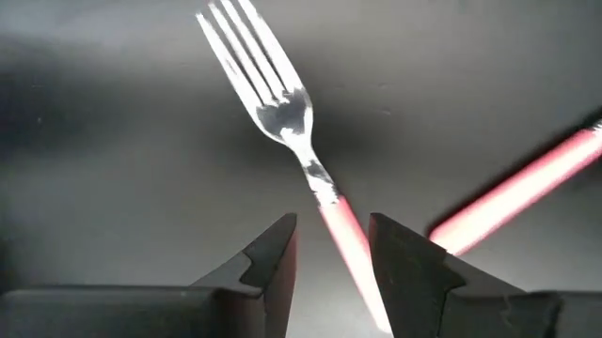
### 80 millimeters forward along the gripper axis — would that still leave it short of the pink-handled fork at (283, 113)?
Nope.

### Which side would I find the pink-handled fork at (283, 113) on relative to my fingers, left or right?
Left.

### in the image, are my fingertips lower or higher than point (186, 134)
Lower.

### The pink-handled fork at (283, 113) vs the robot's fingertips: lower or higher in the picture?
Higher.

